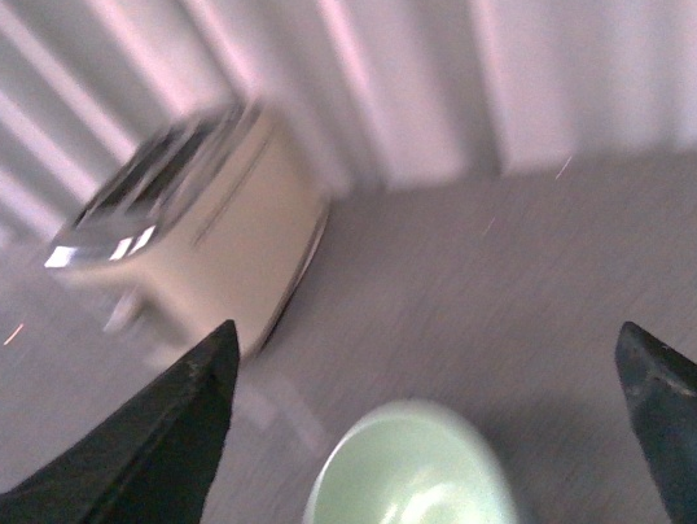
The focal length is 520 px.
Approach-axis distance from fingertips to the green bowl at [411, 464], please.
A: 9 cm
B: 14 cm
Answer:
B
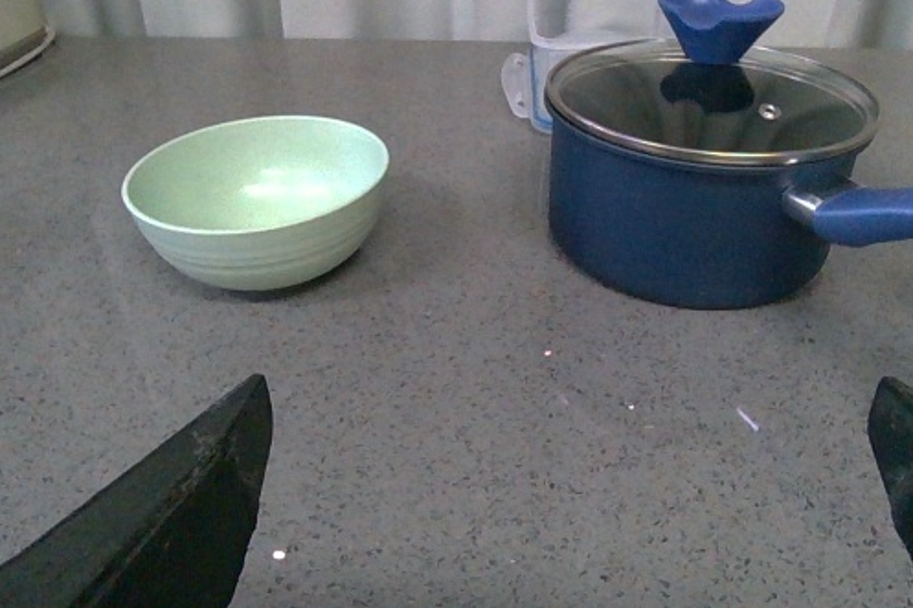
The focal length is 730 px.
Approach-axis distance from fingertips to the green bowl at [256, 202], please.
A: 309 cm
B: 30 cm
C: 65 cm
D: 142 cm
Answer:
B
